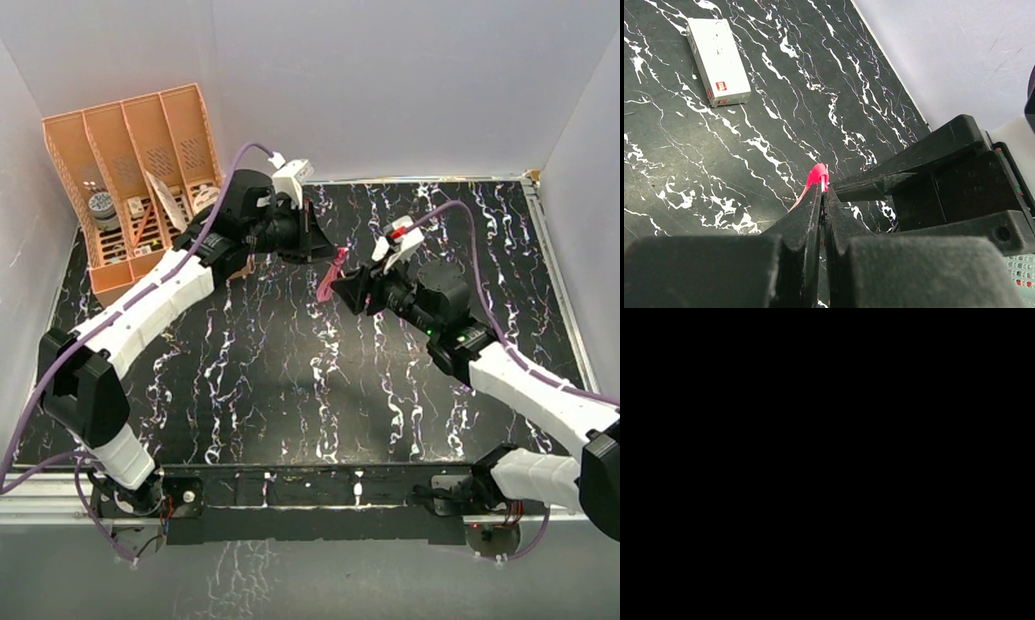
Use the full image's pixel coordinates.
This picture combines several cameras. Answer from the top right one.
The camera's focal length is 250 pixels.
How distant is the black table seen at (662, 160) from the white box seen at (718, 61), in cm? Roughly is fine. 15 cm
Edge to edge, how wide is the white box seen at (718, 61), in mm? Probably around 59 mm.
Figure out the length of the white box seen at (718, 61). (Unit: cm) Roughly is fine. It's about 12 cm long.
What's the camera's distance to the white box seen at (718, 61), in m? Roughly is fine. Approximately 0.34 m.
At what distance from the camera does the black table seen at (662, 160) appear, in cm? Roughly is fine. Maybe 32 cm.
